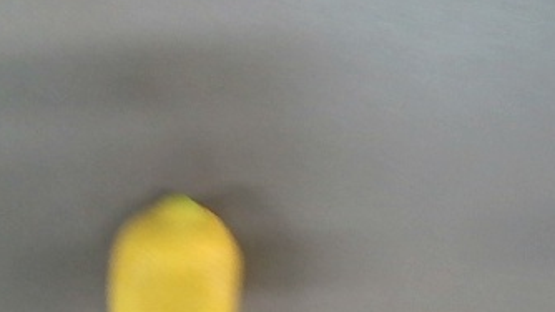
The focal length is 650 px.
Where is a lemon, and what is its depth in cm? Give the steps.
Pixel: (175, 264)
Endpoints: (108, 290), (240, 290)
Size in pixels = 240 - 108 = 132 px
True size ≈ 5.9 cm
Distance from the camera = focal length × true size / size in pixels = 650 × 5.9 / 132 = 29.1 cm
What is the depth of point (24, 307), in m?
0.341
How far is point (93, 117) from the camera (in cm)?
31.6
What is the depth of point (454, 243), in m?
0.329
